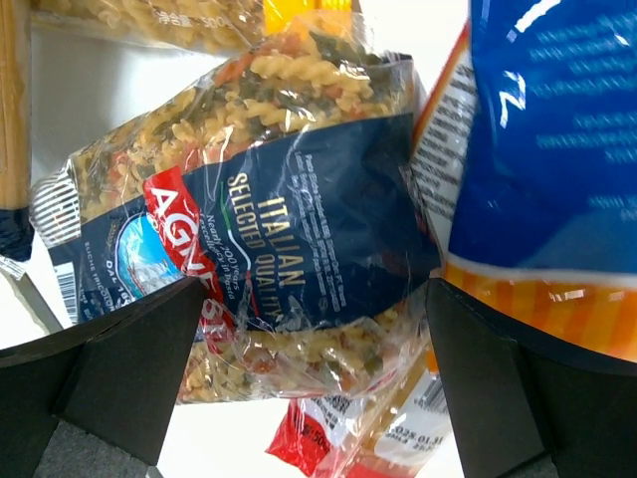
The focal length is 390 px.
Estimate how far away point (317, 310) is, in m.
0.129
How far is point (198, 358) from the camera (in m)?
0.157
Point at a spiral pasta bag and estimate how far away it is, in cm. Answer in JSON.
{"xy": [257, 186], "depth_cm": 12.2}
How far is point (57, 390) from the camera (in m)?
0.072
